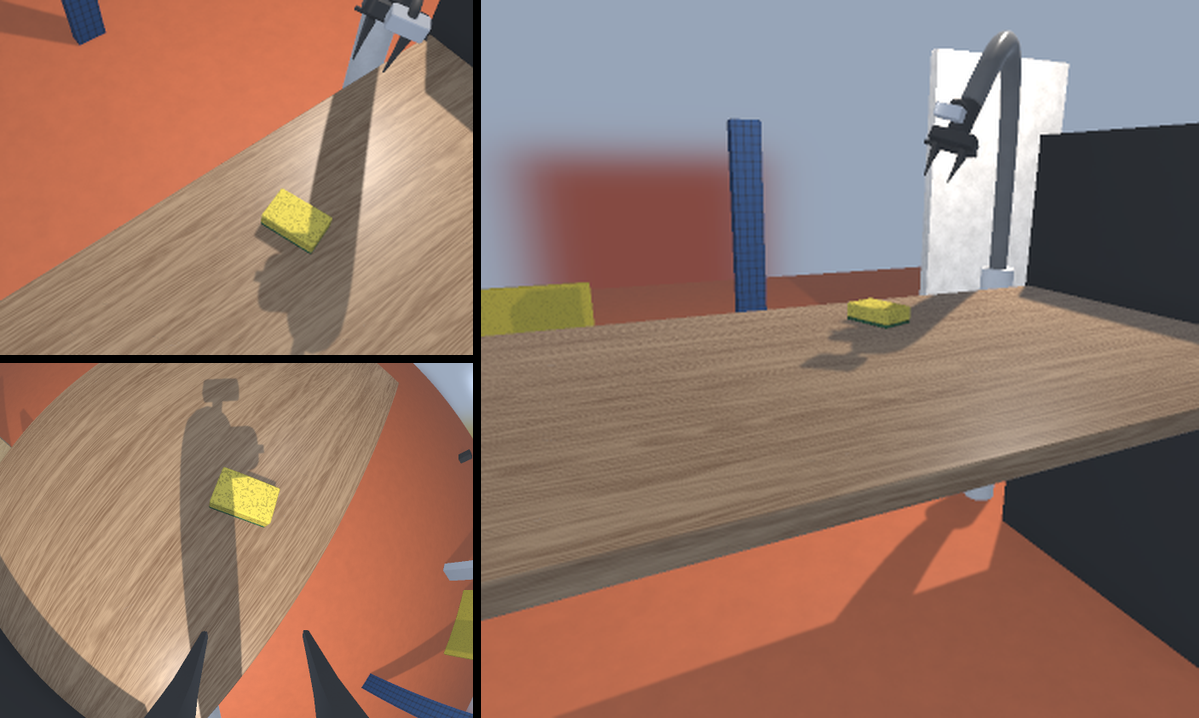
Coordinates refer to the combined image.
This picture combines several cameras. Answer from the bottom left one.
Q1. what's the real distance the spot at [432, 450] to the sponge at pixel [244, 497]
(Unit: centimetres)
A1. My estimate is 260.2 centimeters.

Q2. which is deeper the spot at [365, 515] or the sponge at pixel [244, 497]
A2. My answer is the spot at [365, 515].

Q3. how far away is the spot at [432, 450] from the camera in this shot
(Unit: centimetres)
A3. Maybe 158.5 centimeters.

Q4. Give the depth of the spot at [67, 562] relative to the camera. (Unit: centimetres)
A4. I'd estimate 31.3 centimeters.

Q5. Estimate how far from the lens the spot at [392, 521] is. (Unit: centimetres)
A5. Around 128.6 centimeters.

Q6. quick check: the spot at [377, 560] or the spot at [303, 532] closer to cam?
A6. The spot at [303, 532] is closer to the camera.

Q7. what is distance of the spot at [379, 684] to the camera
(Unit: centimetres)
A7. Approximately 96.5 centimeters.

